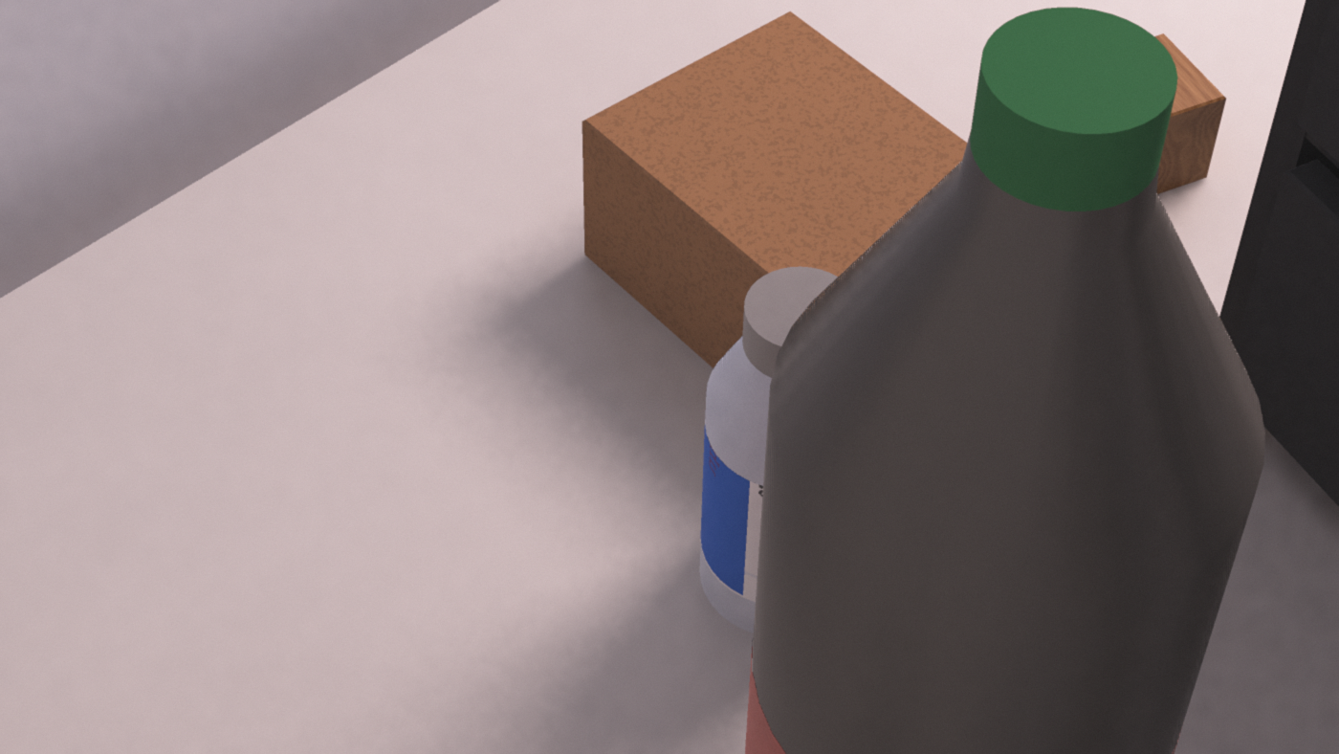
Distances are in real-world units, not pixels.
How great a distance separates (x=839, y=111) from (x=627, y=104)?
0.218ft

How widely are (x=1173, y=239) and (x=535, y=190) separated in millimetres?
432

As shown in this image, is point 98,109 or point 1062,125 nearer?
point 1062,125

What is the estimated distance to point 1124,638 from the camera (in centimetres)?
39.4

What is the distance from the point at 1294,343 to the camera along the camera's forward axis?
67.1 centimetres

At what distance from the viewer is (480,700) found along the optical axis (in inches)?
25.48

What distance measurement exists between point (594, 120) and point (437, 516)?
13.4 cm

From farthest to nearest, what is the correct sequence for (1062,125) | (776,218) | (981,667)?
1. (776,218)
2. (981,667)
3. (1062,125)

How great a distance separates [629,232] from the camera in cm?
73.3

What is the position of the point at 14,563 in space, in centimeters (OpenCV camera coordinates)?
(-19.2, 5.5, 67.8)

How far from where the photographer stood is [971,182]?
0.366 m

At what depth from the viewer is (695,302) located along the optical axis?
721mm

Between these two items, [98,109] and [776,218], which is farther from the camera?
[98,109]

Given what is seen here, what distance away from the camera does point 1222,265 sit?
76.8cm

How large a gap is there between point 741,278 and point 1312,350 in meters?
0.167

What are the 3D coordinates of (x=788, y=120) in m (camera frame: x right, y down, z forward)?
(0.037, -0.080, 0.723)

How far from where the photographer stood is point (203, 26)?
2.618ft
